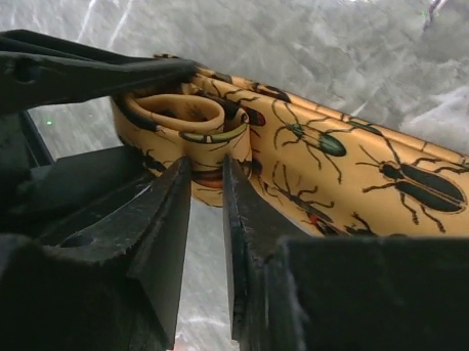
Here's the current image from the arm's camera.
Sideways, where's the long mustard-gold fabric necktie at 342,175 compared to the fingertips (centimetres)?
Right 4.4 centimetres.
